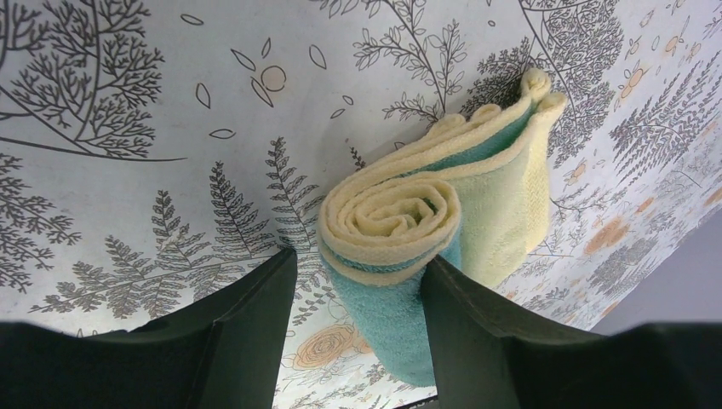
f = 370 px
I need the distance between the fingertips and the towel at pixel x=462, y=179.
2.0 inches
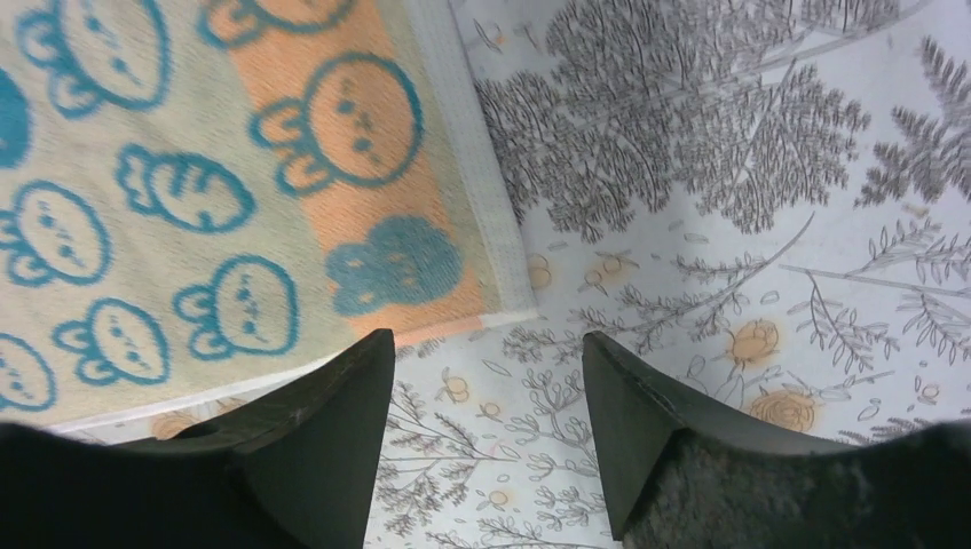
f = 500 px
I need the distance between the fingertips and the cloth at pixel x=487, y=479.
5.2 inches
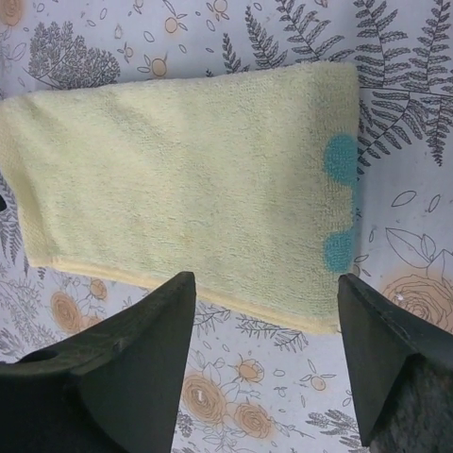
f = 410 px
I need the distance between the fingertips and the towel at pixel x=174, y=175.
4.2 inches
